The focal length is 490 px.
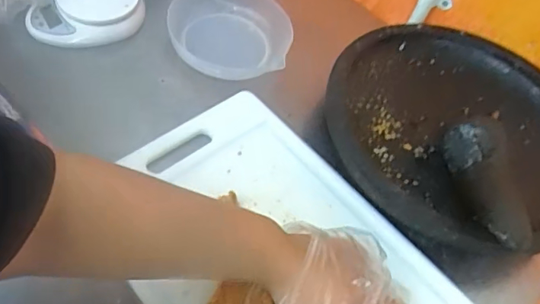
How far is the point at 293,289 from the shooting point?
0.394 m

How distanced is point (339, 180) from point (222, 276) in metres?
0.214

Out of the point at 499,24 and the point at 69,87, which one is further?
the point at 499,24

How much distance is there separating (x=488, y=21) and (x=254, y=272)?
1.732ft

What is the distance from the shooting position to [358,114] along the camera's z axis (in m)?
0.580

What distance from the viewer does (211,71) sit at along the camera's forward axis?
0.605 metres

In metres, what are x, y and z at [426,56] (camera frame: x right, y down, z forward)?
(0.192, -0.124, 0.664)

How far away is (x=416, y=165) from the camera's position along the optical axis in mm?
577

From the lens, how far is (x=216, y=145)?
553 millimetres

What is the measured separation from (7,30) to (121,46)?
0.478 ft

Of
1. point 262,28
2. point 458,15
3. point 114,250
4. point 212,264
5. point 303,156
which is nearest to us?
point 114,250

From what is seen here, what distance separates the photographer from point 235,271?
385 mm

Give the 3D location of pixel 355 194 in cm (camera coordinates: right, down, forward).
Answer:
(8.5, 4.3, 55.2)

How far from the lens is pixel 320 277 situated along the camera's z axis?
0.401 meters

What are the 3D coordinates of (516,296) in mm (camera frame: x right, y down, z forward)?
(234, 138, 552)

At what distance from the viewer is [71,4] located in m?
0.596

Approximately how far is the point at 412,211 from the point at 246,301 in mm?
188

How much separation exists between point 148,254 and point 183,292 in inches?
4.46

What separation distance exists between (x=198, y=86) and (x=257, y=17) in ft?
0.495

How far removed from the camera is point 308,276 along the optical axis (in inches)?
15.66

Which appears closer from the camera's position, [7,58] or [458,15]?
[7,58]

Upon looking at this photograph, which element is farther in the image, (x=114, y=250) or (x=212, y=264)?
(x=212, y=264)

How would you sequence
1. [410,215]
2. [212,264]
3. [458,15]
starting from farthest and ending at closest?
[458,15] → [410,215] → [212,264]
